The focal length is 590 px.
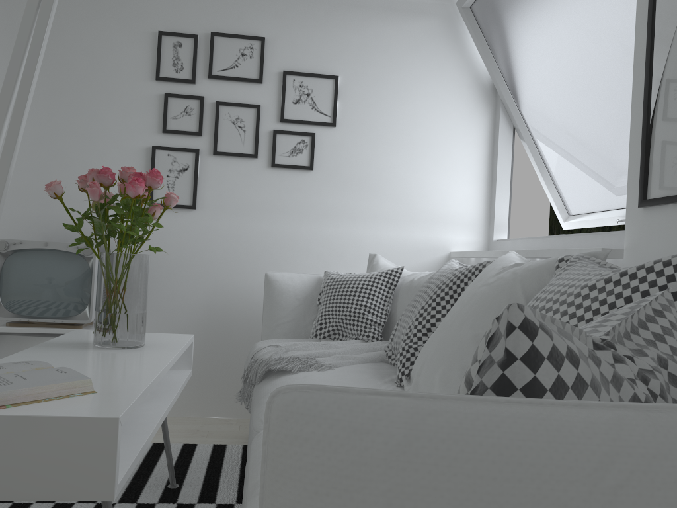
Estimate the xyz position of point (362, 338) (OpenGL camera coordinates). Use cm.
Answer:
(10, -35, -244)

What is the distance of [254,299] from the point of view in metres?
3.02

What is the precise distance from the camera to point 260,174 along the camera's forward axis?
3.03 m

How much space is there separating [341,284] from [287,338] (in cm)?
34

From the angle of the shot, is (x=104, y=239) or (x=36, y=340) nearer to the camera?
(x=104, y=239)

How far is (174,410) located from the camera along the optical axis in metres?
2.97

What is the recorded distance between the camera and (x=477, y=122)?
318cm

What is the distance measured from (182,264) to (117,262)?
111cm

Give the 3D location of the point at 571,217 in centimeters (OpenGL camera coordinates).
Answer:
(122, 19, -306)

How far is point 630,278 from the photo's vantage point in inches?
38.9

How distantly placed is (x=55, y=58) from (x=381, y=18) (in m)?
1.67

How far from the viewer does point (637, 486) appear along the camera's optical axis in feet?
0.96

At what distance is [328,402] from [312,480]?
40mm

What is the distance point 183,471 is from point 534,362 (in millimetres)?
2118

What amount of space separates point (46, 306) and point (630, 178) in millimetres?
2320

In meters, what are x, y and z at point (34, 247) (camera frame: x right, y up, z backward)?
(-1.31, 0.03, -2.52)

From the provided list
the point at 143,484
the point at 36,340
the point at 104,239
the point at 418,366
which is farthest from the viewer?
the point at 36,340

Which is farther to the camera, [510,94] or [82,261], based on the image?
[510,94]

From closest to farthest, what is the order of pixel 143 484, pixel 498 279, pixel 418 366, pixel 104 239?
pixel 498 279, pixel 418 366, pixel 104 239, pixel 143 484

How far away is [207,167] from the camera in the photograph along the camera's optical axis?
2999 mm

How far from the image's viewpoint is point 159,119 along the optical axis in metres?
2.97

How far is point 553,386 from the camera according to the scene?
1.31ft

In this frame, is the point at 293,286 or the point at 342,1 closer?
the point at 293,286
